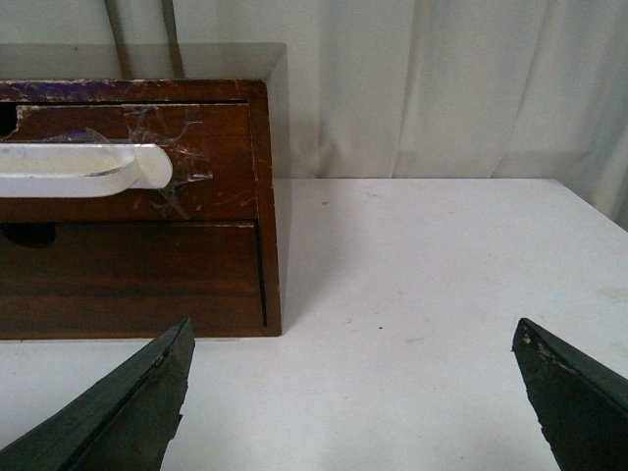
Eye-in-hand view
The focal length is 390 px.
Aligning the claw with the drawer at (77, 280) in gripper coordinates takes 19.4 cm to the left and 10.9 cm down.
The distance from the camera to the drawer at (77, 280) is 30.2 cm.
